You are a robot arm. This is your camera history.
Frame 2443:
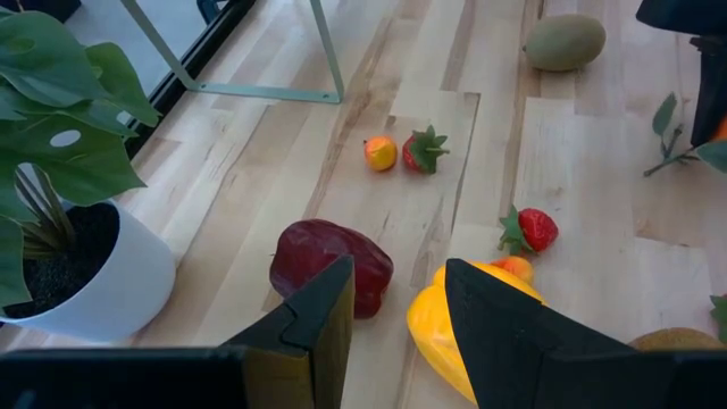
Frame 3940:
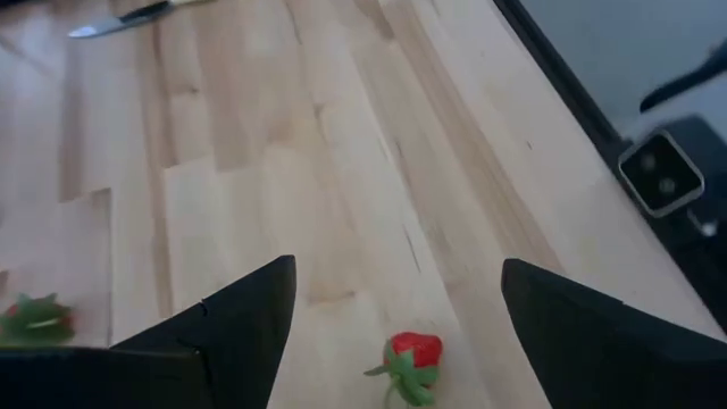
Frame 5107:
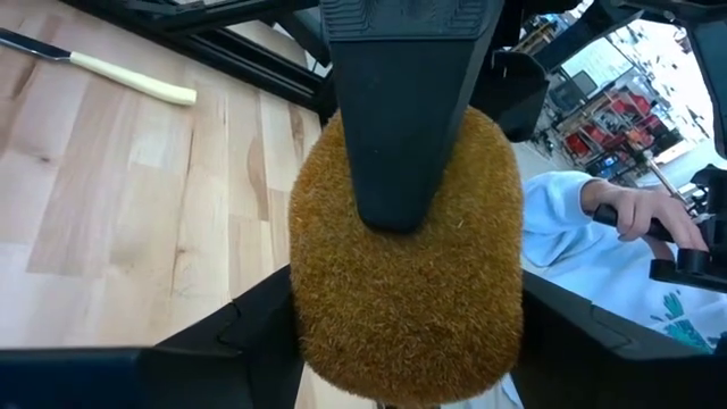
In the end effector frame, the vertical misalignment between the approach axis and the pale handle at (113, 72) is 5.8 cm up.
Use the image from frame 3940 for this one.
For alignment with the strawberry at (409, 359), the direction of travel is right.
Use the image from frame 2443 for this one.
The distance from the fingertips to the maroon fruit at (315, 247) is 13.9 cm.
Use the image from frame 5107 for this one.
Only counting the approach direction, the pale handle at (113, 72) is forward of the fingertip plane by 28.0 cm.
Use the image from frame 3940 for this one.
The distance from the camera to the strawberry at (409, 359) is 19.7 cm.
